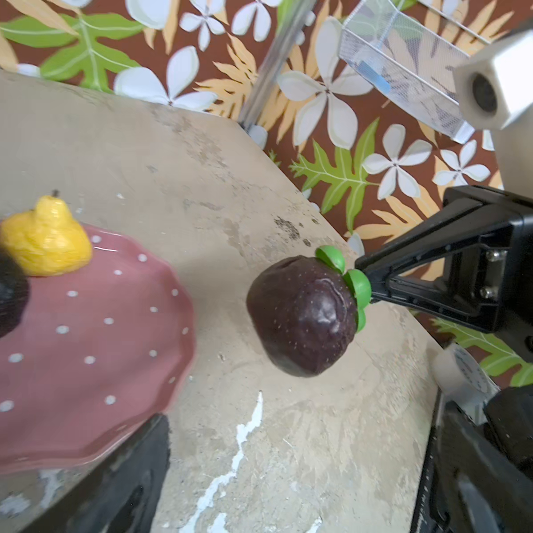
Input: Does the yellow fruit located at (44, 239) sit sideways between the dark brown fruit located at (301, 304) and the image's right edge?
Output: no
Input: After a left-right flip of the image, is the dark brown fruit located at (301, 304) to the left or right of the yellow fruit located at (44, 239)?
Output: left
